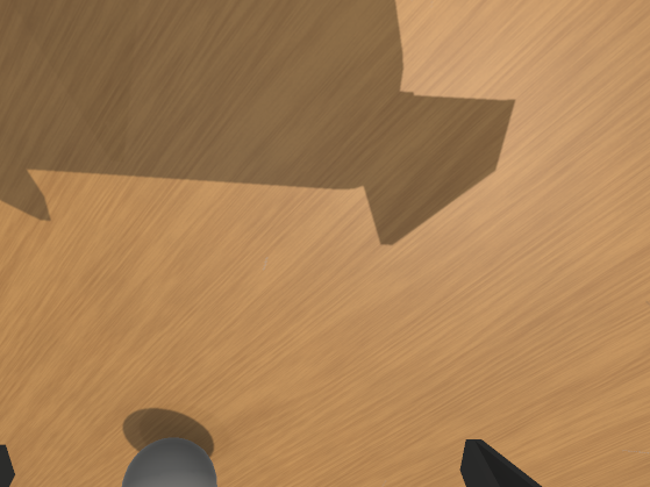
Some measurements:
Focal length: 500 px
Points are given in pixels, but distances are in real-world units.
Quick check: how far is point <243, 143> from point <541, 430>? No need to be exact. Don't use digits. Sixteen centimetres.
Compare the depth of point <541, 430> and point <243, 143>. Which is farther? Point <541, 430>.
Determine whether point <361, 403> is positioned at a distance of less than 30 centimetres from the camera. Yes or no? Yes.
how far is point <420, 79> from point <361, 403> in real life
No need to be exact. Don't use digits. Thirteen centimetres.
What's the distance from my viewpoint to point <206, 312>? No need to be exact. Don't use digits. Eighteen centimetres.
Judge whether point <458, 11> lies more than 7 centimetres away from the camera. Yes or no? Yes.
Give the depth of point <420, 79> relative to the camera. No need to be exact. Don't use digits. Thirteen centimetres.
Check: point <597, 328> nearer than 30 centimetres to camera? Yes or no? Yes.
